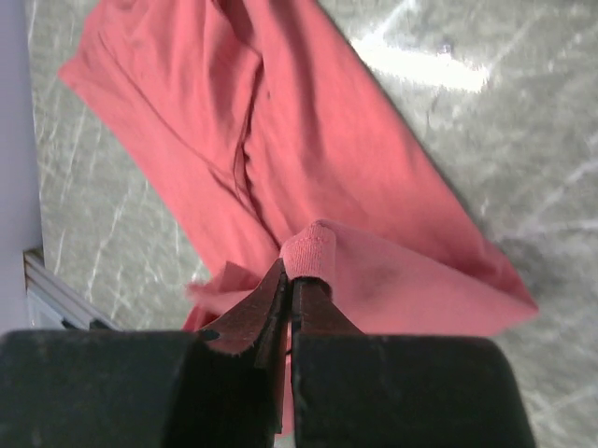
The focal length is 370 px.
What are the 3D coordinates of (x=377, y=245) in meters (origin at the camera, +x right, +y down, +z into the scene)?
(0.036, 0.011, 0.185)

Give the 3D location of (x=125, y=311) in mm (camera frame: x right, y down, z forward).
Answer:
(-244, 120, 492)

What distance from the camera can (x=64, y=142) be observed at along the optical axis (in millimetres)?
466

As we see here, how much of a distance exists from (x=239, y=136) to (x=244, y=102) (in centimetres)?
2.7

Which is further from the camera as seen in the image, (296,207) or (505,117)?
(296,207)

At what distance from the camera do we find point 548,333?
0.23 m

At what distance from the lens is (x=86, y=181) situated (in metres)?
0.46

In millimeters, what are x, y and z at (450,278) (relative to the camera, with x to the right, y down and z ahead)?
(84, 33, 212)

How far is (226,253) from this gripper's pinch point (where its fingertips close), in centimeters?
21.9

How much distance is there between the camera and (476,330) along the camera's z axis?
0.791ft

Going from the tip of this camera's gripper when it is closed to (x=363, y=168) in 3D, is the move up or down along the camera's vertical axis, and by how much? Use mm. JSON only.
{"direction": "up", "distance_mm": 58}

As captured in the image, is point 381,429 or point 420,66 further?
point 420,66

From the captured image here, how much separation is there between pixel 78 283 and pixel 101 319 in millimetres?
65

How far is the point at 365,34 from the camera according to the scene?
0.810ft

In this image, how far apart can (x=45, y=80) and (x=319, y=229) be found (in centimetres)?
48.8

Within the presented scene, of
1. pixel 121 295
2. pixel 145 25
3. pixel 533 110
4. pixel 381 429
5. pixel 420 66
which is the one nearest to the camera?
pixel 381 429

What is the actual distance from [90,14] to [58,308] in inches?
17.82

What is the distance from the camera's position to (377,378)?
3.1cm

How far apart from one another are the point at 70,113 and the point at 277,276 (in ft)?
1.49

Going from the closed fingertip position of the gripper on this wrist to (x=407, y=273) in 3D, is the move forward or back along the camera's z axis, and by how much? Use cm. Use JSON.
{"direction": "forward", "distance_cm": 5.1}

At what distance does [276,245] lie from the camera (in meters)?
0.32

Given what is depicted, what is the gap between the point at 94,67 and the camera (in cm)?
37.1

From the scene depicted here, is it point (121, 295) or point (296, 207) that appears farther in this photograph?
point (121, 295)

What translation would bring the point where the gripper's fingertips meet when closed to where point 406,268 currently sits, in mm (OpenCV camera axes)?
(59, 6, 48)

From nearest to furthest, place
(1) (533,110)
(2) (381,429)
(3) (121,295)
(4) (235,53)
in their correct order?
(2) (381,429)
(1) (533,110)
(4) (235,53)
(3) (121,295)

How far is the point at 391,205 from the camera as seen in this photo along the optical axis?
10.41 inches

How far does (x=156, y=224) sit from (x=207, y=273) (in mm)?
86
